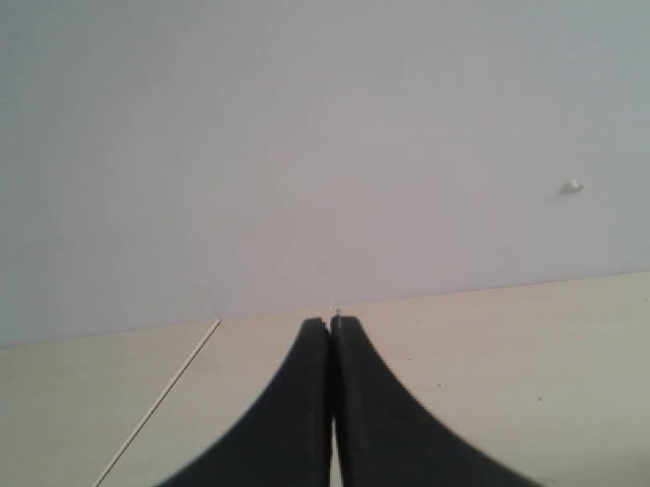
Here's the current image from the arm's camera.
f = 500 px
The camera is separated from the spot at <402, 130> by 61 cm.
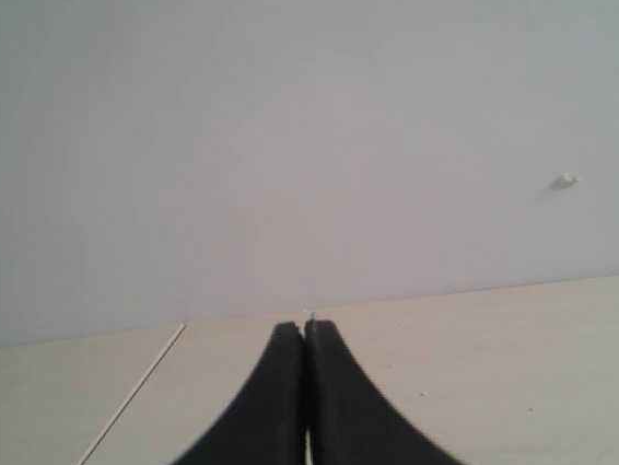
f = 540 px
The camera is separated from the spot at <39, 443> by 57 cm.
